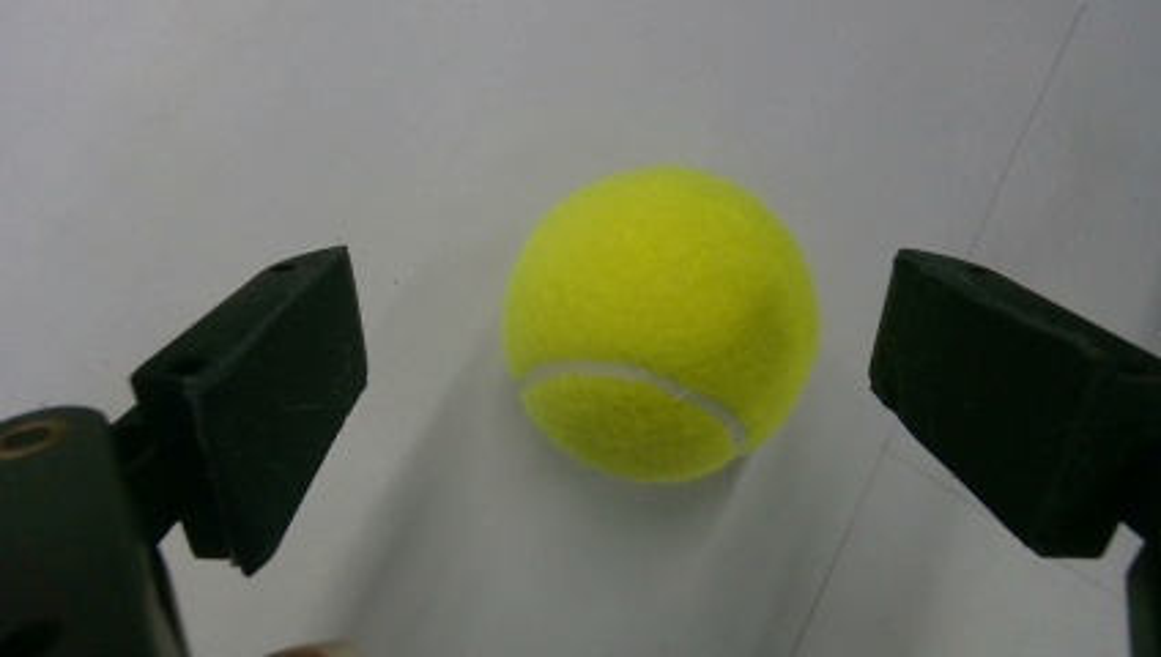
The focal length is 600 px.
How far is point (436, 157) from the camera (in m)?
0.169
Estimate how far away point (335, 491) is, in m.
0.143
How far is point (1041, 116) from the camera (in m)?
0.202
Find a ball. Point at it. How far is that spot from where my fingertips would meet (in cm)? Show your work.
Where the fingertips would meet: pixel (606, 303), depth: about 10.8 cm
Ball: pixel (658, 321), depth: about 9.8 cm
Forward = object depth - fingertip depth = 9.8 - 10.8 = -1.0 cm
Right of the fingertips: about 0.8 cm
Down from the fingertips: about 0.3 cm
Total distance = sqrt(forward^2 + right^2 + down^2) = sqrt((-1.0)^2 + 0.8^2 + 0.3^2) = 1.3 cm
